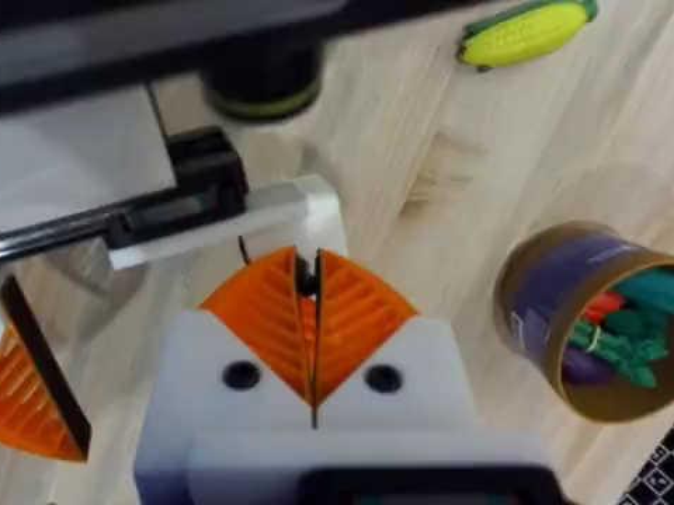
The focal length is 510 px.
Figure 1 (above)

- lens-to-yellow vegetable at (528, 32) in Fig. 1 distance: 354 millimetres.
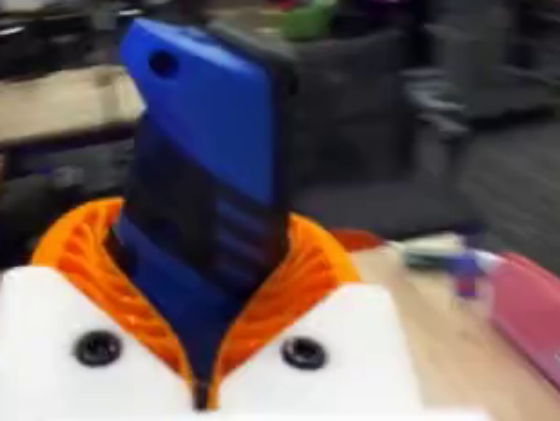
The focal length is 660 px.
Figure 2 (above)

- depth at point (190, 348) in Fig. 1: 145 millimetres.
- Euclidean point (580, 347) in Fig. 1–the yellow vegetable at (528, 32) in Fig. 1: 238 millimetres.
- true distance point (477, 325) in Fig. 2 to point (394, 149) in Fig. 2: 1203 millimetres.
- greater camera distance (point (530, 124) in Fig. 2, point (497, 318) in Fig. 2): Point (530, 124) in Fig. 2.
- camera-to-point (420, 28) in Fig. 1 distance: 361 millimetres.
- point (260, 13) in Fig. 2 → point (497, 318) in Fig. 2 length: 1736 millimetres.
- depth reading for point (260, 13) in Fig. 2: 2395 millimetres.
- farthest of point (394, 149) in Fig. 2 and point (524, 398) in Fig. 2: Point (394, 149) in Fig. 2.
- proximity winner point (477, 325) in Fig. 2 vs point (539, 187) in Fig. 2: Point (477, 325) in Fig. 2.
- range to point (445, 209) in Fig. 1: 421 millimetres.
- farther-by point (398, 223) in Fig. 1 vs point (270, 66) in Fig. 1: 346 millimetres.
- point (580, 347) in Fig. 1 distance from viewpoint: 415 millimetres.
